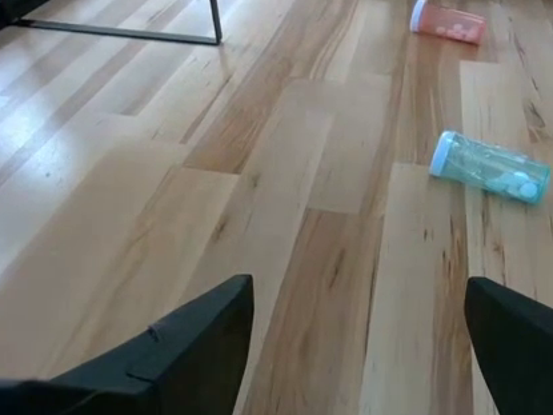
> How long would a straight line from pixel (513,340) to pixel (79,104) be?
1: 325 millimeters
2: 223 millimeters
1
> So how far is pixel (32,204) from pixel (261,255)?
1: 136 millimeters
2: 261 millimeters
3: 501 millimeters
1
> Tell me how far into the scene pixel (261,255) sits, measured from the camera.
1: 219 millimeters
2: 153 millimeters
1
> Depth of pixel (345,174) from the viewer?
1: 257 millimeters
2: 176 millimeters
1
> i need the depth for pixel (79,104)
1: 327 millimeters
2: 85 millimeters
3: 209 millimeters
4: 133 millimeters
1
